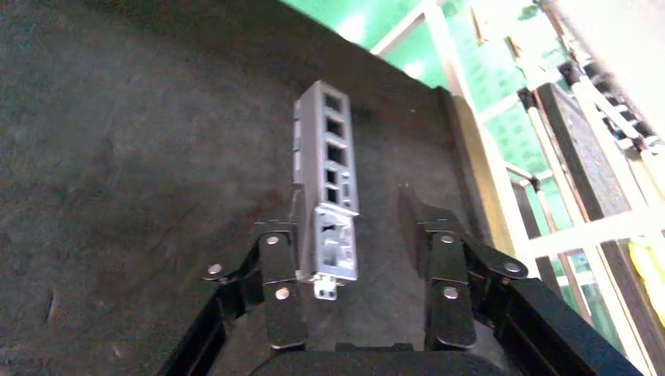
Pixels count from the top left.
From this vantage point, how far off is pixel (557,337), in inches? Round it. About 3 inches.
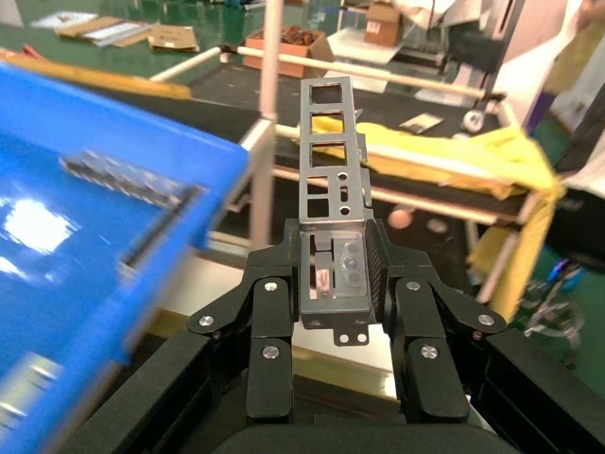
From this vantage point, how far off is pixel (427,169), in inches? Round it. About 40 inches.
